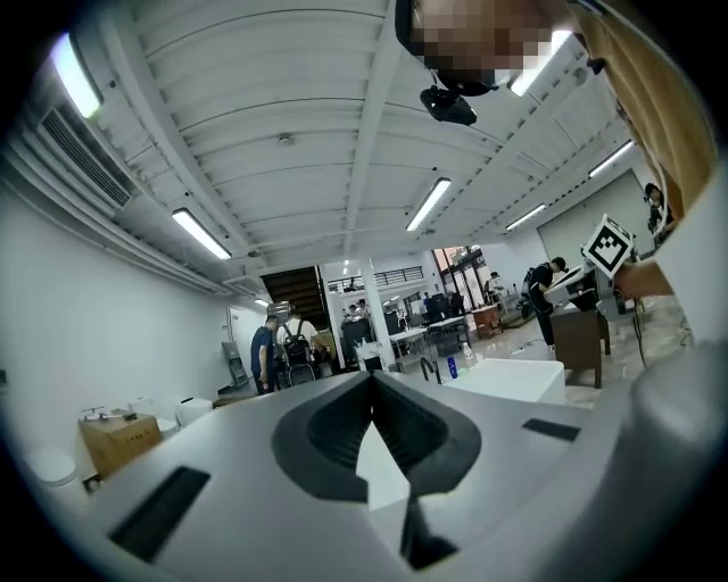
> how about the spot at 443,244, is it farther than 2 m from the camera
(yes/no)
Yes
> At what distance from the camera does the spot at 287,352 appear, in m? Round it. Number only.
1.9
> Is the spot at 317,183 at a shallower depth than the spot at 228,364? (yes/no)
Yes
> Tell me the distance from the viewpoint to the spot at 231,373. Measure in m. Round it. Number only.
2.9
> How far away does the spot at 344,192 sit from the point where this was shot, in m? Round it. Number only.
1.9
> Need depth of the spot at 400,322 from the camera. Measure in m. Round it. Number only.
3.5
